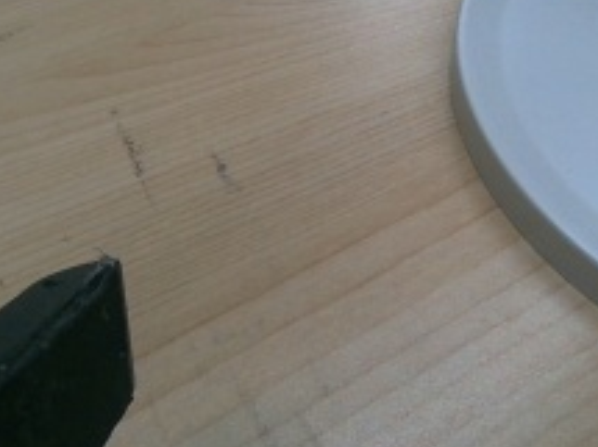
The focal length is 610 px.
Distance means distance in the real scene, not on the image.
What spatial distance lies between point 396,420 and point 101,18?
0.17 metres

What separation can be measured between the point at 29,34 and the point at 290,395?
16.0cm

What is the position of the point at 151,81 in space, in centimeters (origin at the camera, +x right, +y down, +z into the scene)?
(-4.6, -4.5, 19.7)

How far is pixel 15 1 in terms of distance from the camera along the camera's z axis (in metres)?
0.23

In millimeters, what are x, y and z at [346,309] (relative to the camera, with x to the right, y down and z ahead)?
(12, 21, 145)

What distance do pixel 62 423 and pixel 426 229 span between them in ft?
0.34

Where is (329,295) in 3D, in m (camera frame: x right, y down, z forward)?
(0.008, 0.018, 0.148)

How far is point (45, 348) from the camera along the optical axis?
0.07 m

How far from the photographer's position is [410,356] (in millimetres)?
137

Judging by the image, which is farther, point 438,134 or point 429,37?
point 429,37

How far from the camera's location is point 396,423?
0.13m

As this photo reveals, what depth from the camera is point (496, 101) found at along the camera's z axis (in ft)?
0.54

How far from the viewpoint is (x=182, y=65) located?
0.20 m

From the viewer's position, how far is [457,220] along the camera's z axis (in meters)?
0.16

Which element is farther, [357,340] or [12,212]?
[12,212]

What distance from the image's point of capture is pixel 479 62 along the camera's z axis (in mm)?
174

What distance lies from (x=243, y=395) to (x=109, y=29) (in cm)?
14.2

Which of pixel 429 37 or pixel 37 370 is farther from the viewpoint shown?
pixel 429 37

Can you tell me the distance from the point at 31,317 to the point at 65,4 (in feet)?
0.59

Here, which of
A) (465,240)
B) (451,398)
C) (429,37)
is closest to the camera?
(451,398)

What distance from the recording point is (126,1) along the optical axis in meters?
0.22

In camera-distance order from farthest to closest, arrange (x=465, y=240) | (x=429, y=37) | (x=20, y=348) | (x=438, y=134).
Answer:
(x=429, y=37) > (x=438, y=134) > (x=465, y=240) > (x=20, y=348)
